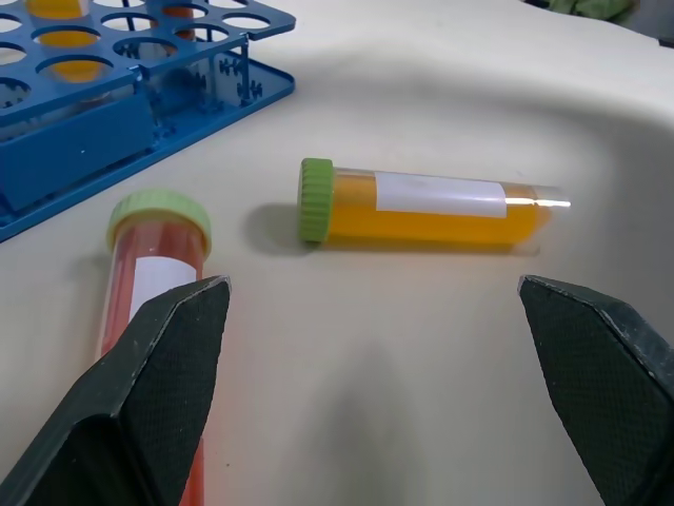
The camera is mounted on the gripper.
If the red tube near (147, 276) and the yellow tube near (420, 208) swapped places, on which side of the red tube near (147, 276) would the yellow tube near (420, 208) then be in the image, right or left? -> left
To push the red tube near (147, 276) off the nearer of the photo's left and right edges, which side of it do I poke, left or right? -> right
